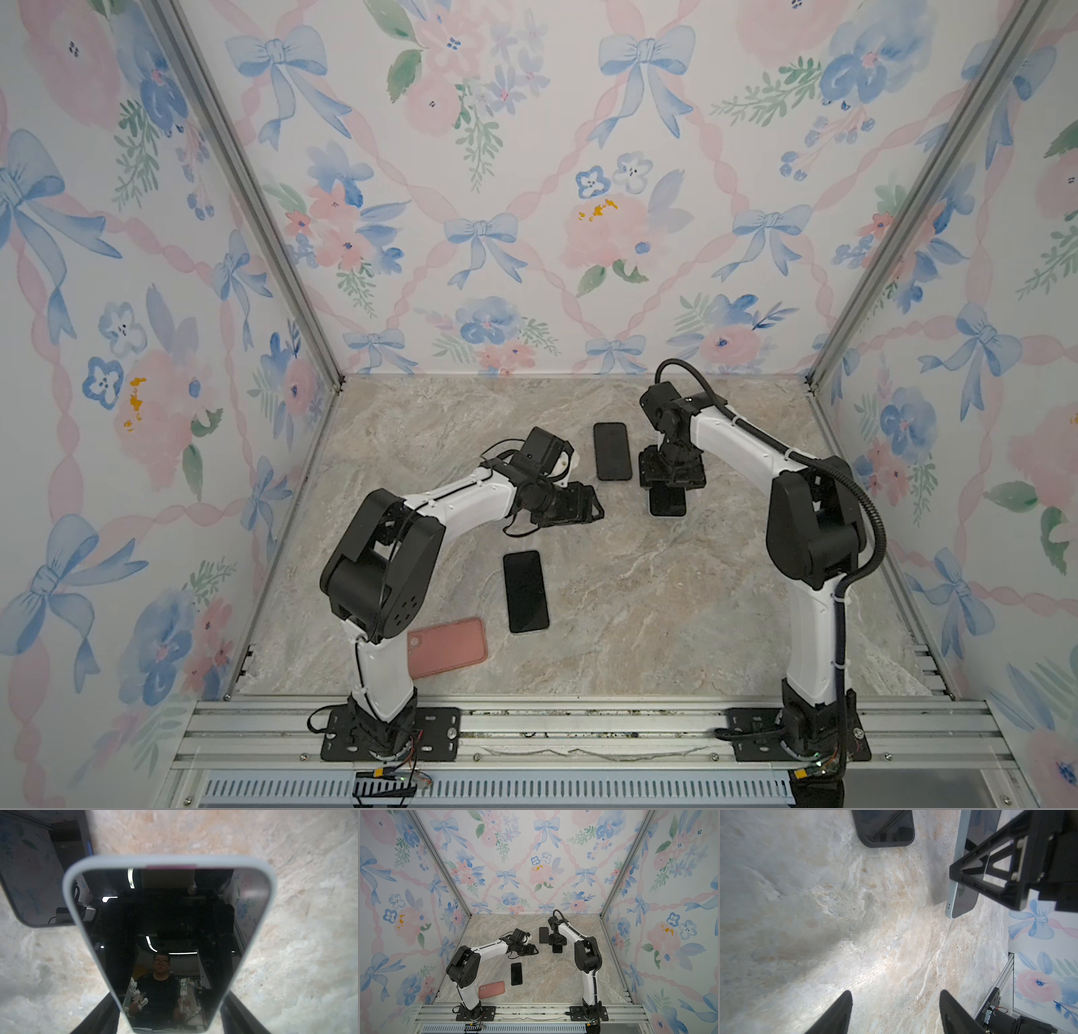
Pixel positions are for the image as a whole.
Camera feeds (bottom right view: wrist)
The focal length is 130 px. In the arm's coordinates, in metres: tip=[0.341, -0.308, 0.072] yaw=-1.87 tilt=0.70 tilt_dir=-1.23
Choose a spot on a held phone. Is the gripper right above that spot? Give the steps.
Held phone: at (963, 899)
Where the gripper would land: (864, 969)
Offset right in the image ~ 0.132 m
Offset up in the image ~ 0.078 m
Image right, in the arm's axes = (cos(yaw), sin(yaw)) = (cos(-1.87), sin(-1.87)) = (-0.295, -0.956)
Image up, in the arm's axes = (-sin(yaw), cos(yaw)) = (0.956, -0.295)
Move = offset right * image right + offset up * image up = 0.132 * (-0.295, -0.956) + 0.078 * (0.956, -0.295) = (0.036, -0.149) m
New position = tip + move = (0.341, -0.308) + (0.036, -0.149) = (0.377, -0.457) m
Distance to move = sqrt(0.036**2 + (-0.149)**2) = 0.153 m
Lined up (within 0.02 m)? 0.153 >= 0.02, so no
